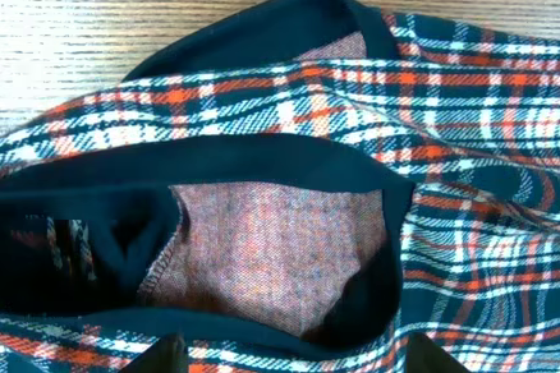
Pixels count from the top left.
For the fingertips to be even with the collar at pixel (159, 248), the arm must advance 79 millimeters.
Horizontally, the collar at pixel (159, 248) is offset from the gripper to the left.
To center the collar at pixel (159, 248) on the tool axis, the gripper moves 59 millimeters left and 22 millimeters down.
